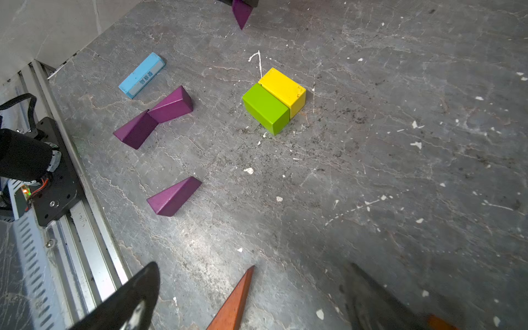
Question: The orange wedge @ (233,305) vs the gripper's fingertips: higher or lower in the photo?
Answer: Lower.

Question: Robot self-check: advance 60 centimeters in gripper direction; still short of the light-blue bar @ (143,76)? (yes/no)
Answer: No.

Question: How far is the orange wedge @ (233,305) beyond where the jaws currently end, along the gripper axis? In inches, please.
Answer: Approximately 1.4 inches.

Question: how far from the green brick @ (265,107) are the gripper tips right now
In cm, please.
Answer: Approximately 18.3 centimeters.

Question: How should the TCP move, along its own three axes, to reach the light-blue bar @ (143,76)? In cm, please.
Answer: 19.7 centimeters left, 7.4 centimeters up, 28.8 centimeters forward.

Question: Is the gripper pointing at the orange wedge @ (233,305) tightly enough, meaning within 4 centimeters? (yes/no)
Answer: No.

